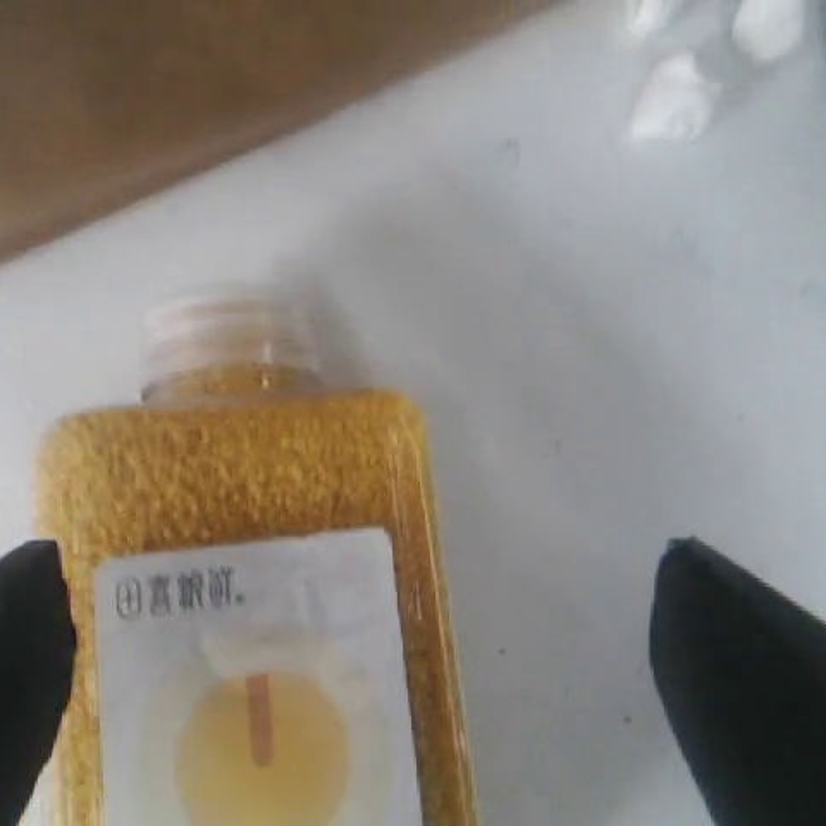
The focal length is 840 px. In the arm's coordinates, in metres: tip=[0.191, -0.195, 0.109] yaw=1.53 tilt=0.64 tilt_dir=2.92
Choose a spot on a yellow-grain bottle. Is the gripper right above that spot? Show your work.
Yellow-grain bottle: at (245, 499)
Spot straight below the gripper: (330, 603)
Gap right in the image ≈ -0.017 m
Gap up in the image ≈ 0.019 m
Image right, in the arm's axes = (cos(yaw), sin(yaw)) = (cos(1.53), sin(1.53)) = (0.041, 0.999)
Image up, in the arm's axes = (-sin(yaw), cos(yaw)) = (-0.999, 0.041)
Move = gap right · image right + gap up · image up = -0.017 · (0.041, 0.999) + 0.019 · (-0.999, 0.041) = (-0.020, -0.016) m
Goal = tip + move = (0.191, -0.195) + (-0.020, -0.016) = (0.171, -0.211) m
Distance to move = √((-0.020)² + (-0.016)²) = 0.026 m
Lined up (within 0.02 m)? 0.026 ≥ 0.02, so no
